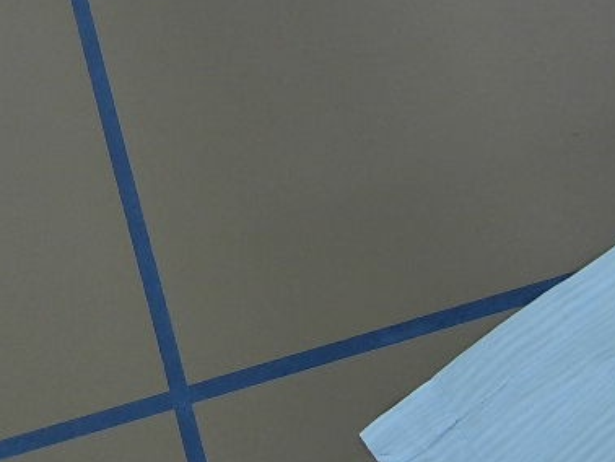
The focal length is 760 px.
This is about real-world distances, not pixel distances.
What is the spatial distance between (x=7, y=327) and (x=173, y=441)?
11.3 cm

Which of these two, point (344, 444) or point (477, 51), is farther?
point (477, 51)

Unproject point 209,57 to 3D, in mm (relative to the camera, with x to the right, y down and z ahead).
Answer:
(-58, -103, 443)

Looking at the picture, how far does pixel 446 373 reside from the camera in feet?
1.375

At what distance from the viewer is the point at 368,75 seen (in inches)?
17.39

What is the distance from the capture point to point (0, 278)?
42.7 cm

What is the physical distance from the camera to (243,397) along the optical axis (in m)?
0.419

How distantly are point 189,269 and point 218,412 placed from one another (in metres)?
0.080

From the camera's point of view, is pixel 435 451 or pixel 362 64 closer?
pixel 435 451

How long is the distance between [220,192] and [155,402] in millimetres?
122

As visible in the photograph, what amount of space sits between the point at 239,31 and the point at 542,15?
0.591 feet

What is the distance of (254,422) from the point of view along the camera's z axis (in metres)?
0.417

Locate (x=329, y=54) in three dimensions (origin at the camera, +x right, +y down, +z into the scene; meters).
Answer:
(0.013, -0.104, 0.443)

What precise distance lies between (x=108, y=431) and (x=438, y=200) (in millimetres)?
223

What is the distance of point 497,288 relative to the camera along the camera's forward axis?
16.78 inches

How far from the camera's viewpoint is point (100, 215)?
43.2 cm

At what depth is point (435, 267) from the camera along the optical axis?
1.403 feet

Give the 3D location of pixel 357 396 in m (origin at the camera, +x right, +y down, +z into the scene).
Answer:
(0.027, 0.090, 0.419)

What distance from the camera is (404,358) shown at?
0.422 metres

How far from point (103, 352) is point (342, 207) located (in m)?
0.156
